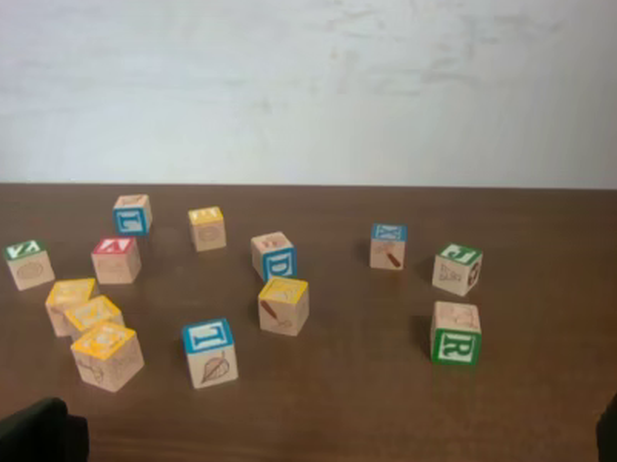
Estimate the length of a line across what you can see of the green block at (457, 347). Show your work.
True span ~ 3.1 cm
Endpoints: (433, 345), (479, 350)
Apparent span = sqrt((479 - 433)**2 + (350 - 345)**2) = 46 px
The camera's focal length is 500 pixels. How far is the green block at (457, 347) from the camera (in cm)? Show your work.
Distance from the camera = focal length * true span / apparent span = 500 * 3.1 / 46 = 33.7 cm
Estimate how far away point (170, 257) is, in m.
0.478
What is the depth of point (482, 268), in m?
0.458
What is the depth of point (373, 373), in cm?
34.1
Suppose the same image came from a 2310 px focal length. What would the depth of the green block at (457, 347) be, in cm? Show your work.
Distance from the camera = focal length * true span / apparent span = 2310 * 3.1 / 46 = 155.7 cm
